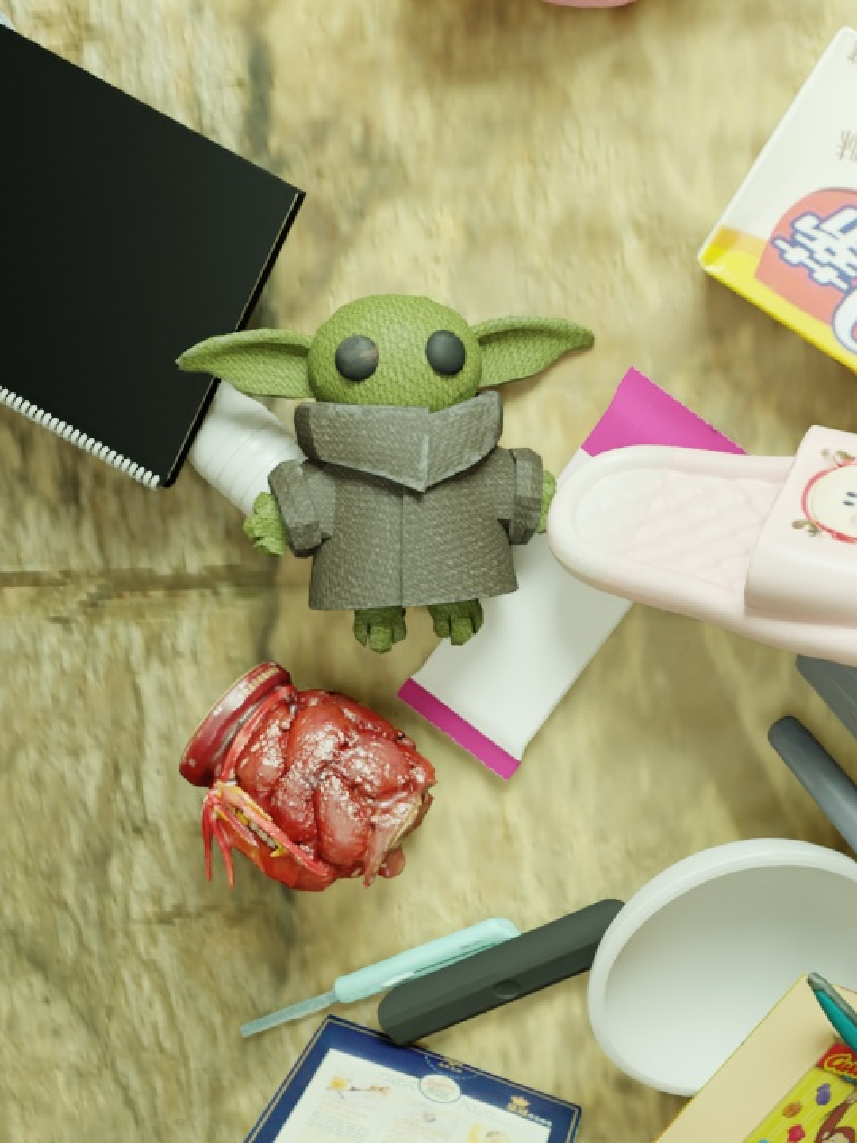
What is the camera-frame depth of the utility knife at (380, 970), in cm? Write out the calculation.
Opposite edges: (241, 1032), (513, 924)
Physical size across the line of sight ≈ 14.9 cm
Apparent size = √((513 − 241)² + (1032 − 924)²) = 293 px
Focal length ≈ 1460 px
Depth = focal length × physical size ÷ apparent size = 1460 × 14.9 ÷ 293 = 74.2 cm
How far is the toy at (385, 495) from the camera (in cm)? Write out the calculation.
Opposite edges: (181, 353), (584, 350)
Physical size across the line of sight ≈ 17.5 cm
Apparent size = √((584 − 181)² + (353 − 350)²) = 403 px
Depth = focal length × physical size ÷ apparent size = 1460 × 17.5 ÷ 403 = 63.4 cm
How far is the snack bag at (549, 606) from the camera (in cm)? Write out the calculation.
Opposite edges: (685, 404), (447, 737)
Physical size across the line of sight ≈ 19.0 cm
Apparent size = √((685 − 447)² + (737 − 404)²) = 409 px
Depth = focal length × physical size ÷ apparent size = 1460 × 19.0 ÷ 409 = 67.8 cm
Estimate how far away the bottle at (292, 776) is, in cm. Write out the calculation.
Opposite edges: (180, 773), (434, 773)
Physical size across the line of sight ≈ 11.9 cm
Apparent size = 434 − 180 = 254 px
Depth = focal length × physical size ÷ apparent size = 1460 × 11.9 ÷ 254 = 68.4 cm
